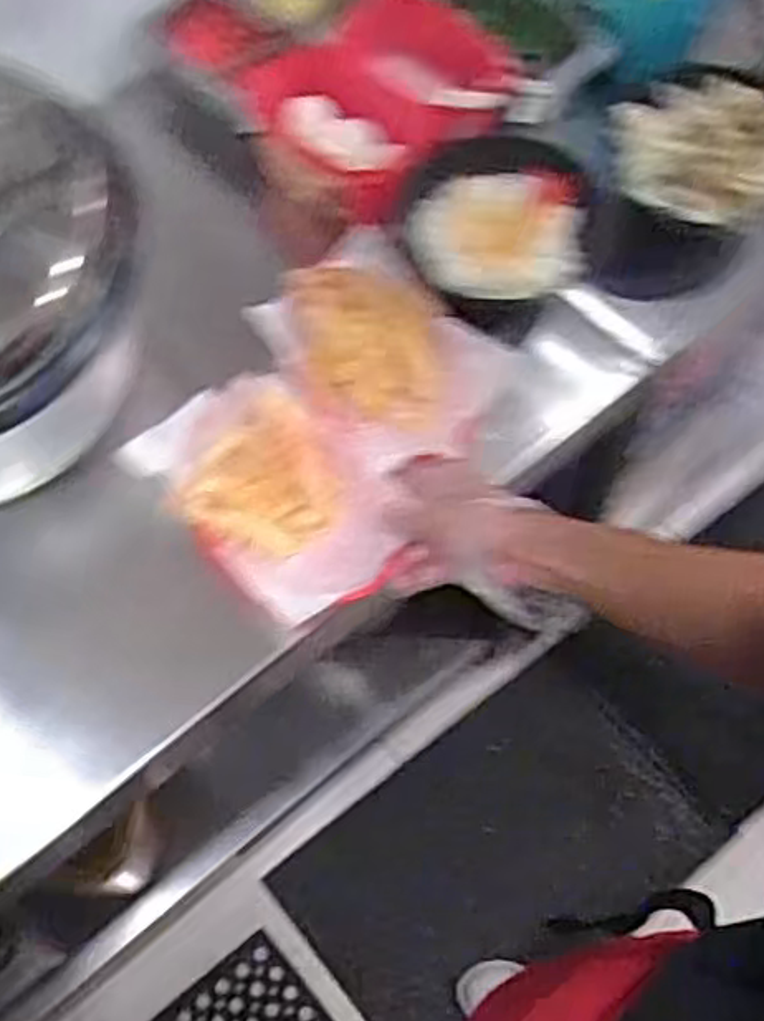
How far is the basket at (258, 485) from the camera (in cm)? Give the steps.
Opposite edges: (190, 398), (374, 590)
Actual span: about 21.5 cm
Span in pixels = sqrt((374 - 190)^2 + (590 - 398)^2) = 266 px
Focal length: about 1030 px
Depth = focal length * actual span / span in pixels = 1030 * 21.5 / 266 = 83.3 cm
